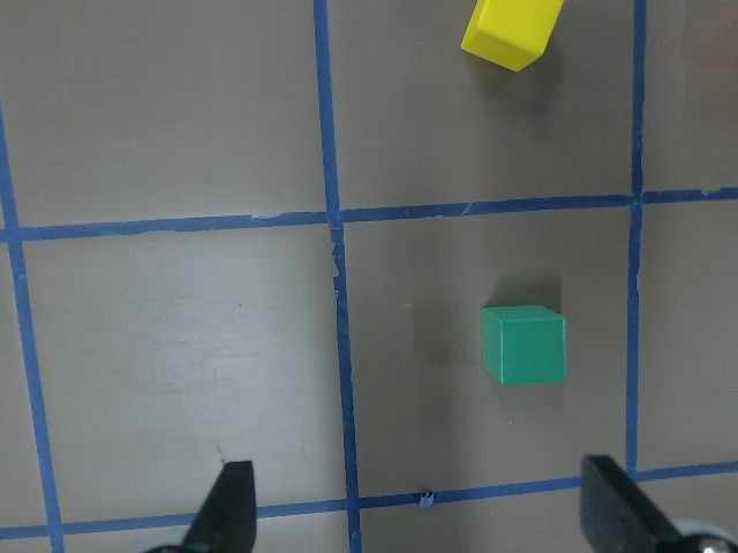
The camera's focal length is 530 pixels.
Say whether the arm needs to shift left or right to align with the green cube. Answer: Right
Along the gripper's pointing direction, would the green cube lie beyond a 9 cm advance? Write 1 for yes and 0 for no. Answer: 1
